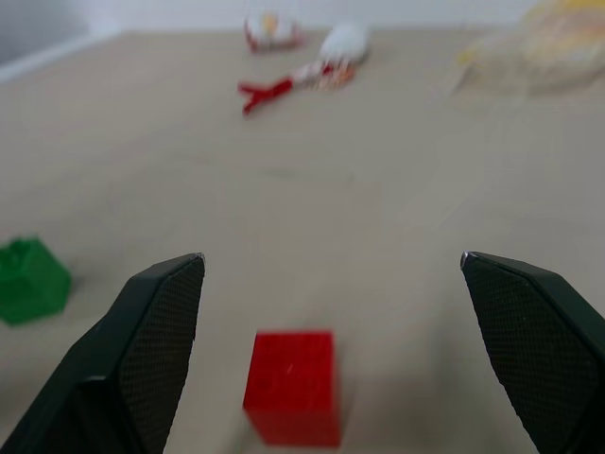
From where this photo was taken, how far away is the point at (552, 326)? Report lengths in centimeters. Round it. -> 7 centimeters
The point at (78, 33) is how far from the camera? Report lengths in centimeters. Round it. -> 88 centimeters
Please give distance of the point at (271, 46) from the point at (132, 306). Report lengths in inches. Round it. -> 21 inches
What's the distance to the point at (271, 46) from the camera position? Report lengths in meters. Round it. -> 0.54 meters
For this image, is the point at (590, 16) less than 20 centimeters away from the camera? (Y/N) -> N
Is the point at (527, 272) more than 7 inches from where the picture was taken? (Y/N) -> N
